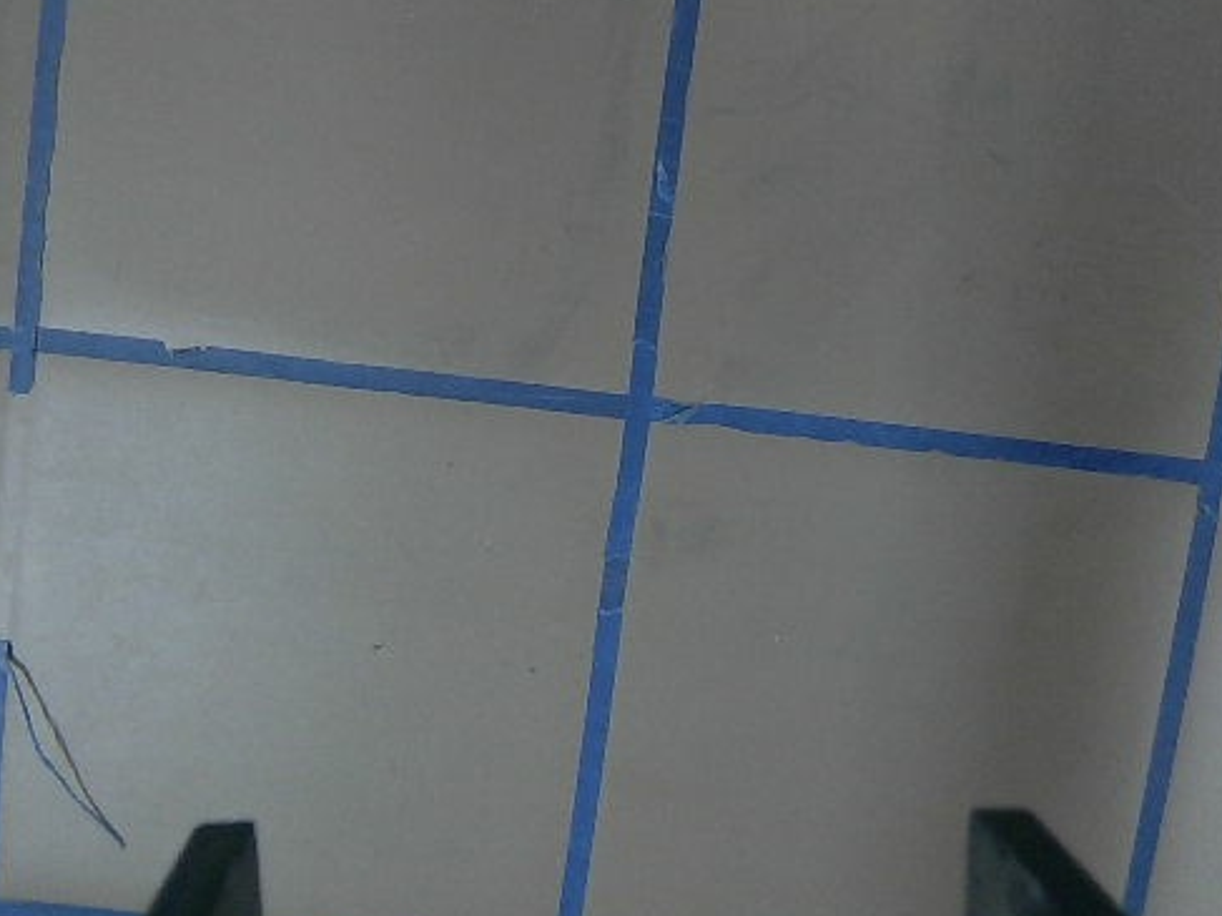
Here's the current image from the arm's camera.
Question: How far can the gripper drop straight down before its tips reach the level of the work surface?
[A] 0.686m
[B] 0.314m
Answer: [B] 0.314m

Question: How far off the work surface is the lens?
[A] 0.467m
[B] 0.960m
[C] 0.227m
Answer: [A] 0.467m

